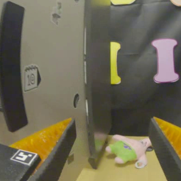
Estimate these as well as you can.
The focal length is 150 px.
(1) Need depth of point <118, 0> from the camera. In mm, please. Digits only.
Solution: 794
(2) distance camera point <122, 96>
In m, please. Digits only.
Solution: 0.938
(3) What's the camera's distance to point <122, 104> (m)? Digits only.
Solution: 0.952
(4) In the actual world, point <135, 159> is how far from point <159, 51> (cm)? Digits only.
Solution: 70.3
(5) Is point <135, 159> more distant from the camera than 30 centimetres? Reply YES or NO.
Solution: YES
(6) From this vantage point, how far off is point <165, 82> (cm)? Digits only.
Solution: 82.6
